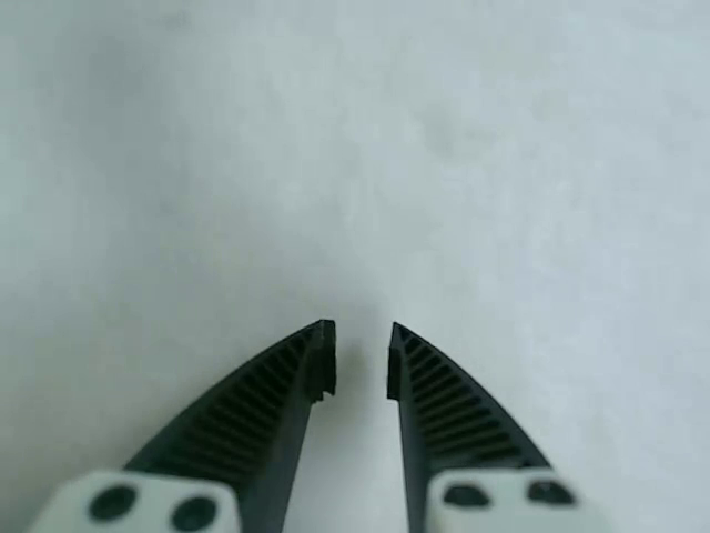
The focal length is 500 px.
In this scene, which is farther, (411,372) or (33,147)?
(33,147)

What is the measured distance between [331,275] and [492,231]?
0.159 feet

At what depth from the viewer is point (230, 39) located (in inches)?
5.69

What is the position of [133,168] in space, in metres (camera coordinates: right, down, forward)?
(-0.067, -0.029, 0.146)

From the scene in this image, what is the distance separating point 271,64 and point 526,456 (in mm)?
124

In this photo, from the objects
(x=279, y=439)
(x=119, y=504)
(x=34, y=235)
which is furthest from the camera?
(x=34, y=235)

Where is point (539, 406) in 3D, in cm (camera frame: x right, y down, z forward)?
(5.0, 4.0, 14.2)

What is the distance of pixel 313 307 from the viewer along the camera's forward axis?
0.480 feet

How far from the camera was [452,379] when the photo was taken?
0.356ft

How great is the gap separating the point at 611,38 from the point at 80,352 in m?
0.176

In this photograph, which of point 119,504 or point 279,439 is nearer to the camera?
point 119,504

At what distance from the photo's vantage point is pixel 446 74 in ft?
0.485

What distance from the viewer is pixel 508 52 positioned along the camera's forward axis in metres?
0.144

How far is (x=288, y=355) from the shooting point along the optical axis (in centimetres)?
11.8

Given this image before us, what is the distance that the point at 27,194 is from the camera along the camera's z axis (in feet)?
0.457

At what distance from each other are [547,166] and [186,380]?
0.397 ft

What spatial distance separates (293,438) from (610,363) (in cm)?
9.2

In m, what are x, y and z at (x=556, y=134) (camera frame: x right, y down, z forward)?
(0.055, -0.038, 0.145)

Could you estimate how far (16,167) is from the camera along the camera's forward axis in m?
0.140

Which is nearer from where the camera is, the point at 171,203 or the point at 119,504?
the point at 119,504

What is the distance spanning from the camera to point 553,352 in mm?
143

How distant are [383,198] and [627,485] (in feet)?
0.356

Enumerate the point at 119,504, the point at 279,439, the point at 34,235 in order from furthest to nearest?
the point at 34,235
the point at 279,439
the point at 119,504
